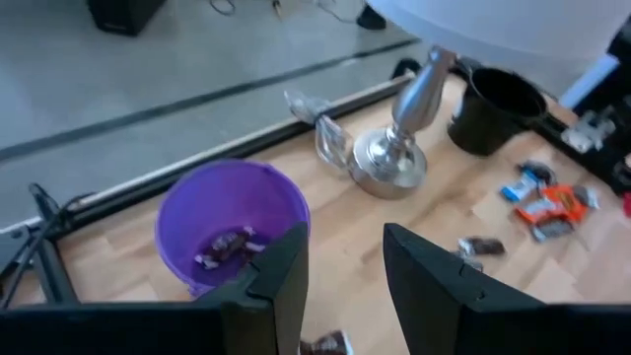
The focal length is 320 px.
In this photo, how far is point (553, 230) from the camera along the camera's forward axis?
518 mm

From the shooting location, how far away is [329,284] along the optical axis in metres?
0.408

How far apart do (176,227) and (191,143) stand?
1.371 metres

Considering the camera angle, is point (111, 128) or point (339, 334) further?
point (111, 128)

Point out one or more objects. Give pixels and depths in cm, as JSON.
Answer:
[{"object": "purple basket", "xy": [232, 227], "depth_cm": 42.2}]

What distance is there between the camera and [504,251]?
1.568ft

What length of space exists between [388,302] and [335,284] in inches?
2.82

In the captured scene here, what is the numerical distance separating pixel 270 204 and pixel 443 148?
1.248 ft

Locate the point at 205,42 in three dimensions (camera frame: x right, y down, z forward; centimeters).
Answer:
(-76.8, -93.8, 216.1)

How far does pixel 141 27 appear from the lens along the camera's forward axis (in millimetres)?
2089

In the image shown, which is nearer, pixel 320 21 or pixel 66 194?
pixel 66 194

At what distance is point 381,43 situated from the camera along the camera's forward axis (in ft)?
8.583

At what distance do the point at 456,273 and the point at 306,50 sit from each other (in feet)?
8.128

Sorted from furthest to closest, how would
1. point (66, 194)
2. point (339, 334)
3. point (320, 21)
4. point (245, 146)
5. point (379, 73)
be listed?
point (320, 21) > point (379, 73) > point (66, 194) > point (245, 146) > point (339, 334)

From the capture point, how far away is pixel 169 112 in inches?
67.40

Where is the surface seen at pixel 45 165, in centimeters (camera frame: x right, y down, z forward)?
(-119.3, -6.7, 138.1)

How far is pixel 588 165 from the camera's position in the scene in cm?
65.0

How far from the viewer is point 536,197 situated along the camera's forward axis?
0.570 meters
